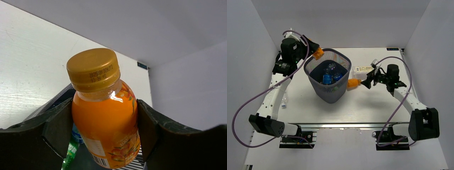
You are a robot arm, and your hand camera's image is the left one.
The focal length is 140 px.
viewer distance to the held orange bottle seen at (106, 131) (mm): 110
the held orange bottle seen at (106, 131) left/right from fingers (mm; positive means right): +2
